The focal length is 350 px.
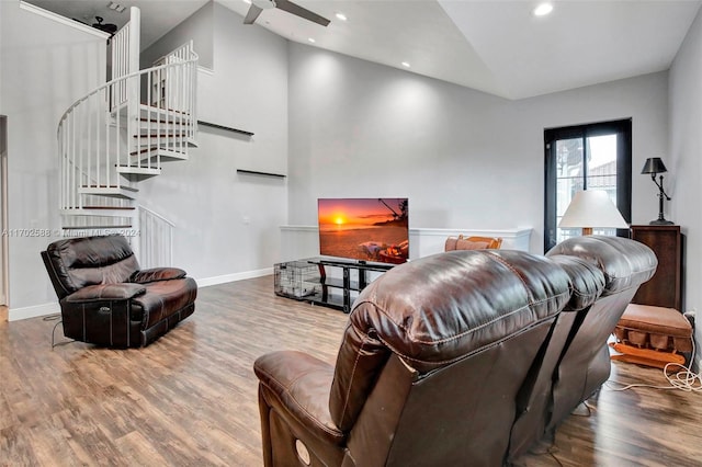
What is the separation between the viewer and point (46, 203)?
4.43m

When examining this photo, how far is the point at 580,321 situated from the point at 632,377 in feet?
6.12

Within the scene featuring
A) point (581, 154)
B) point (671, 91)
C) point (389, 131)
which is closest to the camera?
point (671, 91)

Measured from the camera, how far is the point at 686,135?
3.11 meters

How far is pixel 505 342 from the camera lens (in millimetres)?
959

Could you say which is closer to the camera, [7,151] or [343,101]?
[7,151]

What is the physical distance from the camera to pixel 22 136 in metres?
4.26

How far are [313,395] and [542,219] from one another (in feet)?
14.9

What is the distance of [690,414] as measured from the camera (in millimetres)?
2141

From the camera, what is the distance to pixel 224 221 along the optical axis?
645 centimetres

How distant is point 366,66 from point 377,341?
253 inches

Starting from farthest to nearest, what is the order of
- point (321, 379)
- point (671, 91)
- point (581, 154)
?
point (581, 154) → point (671, 91) → point (321, 379)

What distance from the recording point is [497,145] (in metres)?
5.07

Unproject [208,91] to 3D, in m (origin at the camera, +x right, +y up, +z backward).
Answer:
(-2.43, 2.43, -6.05)

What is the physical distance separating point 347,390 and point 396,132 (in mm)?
5644

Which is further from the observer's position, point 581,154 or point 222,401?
point 581,154

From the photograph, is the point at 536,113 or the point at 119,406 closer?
the point at 119,406

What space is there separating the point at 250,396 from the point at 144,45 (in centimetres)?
786

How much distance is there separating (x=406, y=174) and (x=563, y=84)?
8.15 feet

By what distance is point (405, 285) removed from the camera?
75 cm

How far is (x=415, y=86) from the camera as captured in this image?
5.77m

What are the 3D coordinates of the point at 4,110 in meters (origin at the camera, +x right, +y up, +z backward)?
(-4.04, 1.44, -4.12)

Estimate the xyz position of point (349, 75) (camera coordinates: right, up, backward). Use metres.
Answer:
(-0.03, 2.94, -6.55)
